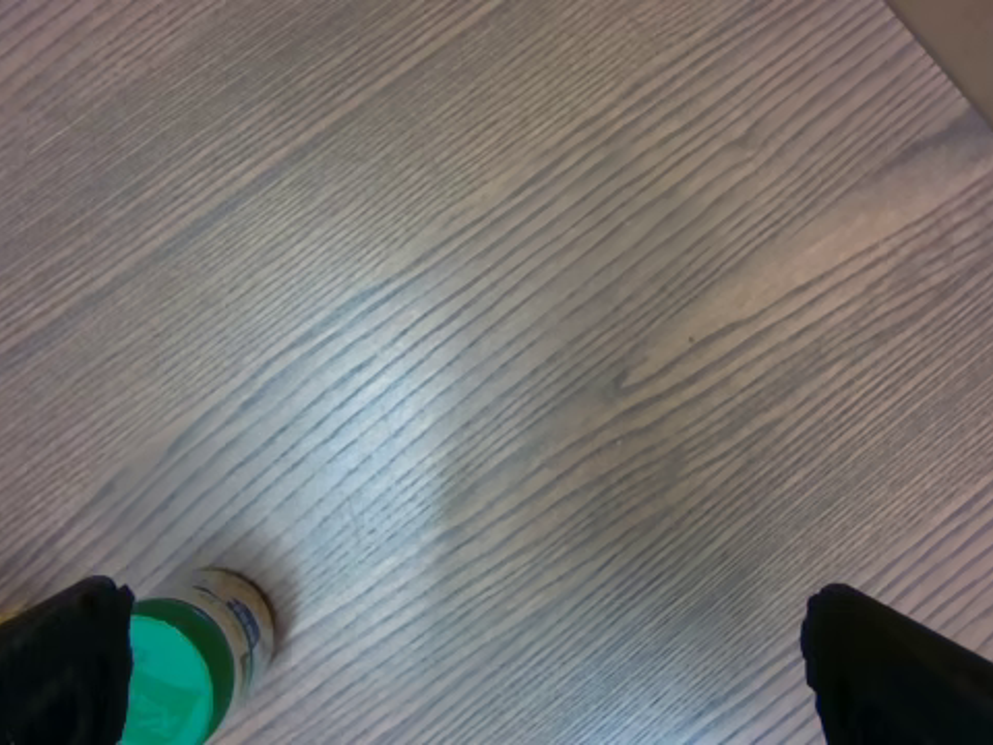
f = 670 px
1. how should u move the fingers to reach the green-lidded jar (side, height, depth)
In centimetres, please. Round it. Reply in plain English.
The TCP reaches the green-lidded jar after a tool-frame translation of 12 centimeters left, 14 centimeters down and 13 centimeters forward.
